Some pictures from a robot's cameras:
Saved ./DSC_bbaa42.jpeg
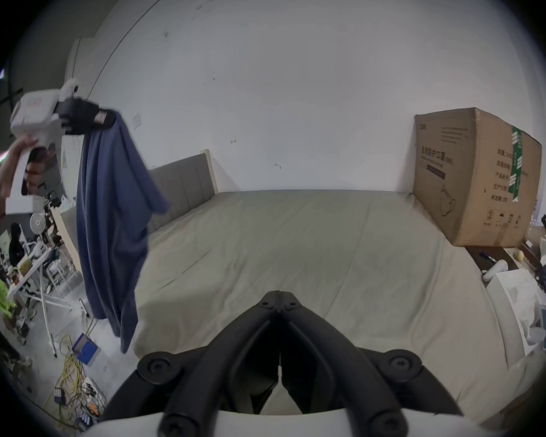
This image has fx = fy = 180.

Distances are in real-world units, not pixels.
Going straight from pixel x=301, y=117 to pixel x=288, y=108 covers 4.2 inches.
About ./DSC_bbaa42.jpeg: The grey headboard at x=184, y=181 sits 43.9 inches from the camera.
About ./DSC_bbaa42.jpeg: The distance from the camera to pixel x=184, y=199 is 44.4 inches.
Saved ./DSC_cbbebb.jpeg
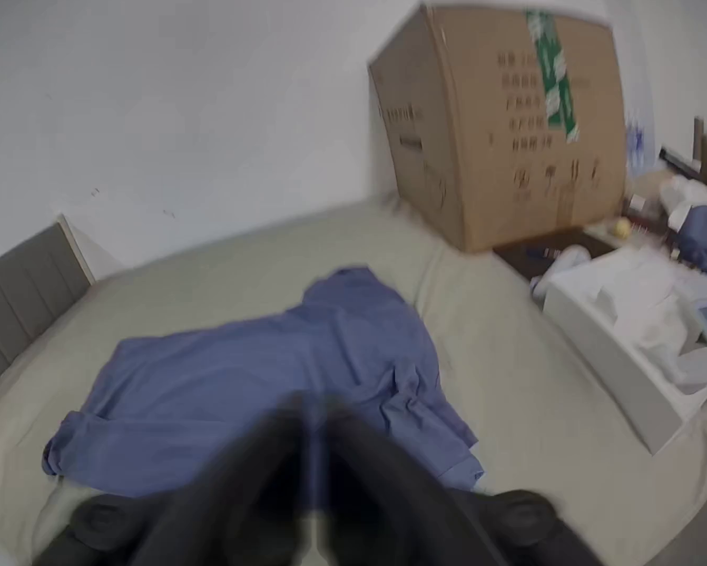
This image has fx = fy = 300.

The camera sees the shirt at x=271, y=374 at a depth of 16.6 inches.
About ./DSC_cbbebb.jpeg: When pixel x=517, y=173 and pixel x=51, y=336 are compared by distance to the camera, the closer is pixel x=517, y=173.
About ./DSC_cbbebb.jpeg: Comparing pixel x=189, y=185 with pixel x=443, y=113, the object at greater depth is pixel x=189, y=185.
